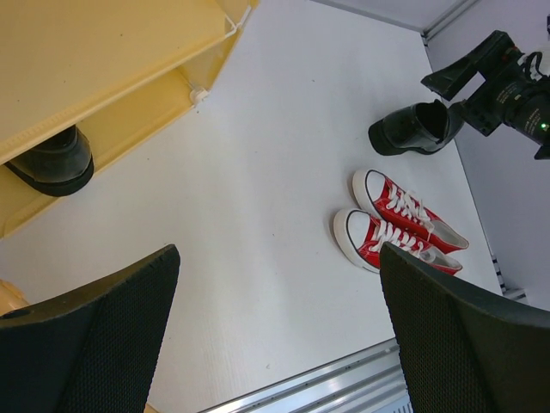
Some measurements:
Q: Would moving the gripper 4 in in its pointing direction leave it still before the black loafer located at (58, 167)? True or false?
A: true
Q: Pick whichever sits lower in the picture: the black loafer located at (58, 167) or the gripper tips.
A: the gripper tips
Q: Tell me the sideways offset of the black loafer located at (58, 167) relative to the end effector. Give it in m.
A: left 0.226
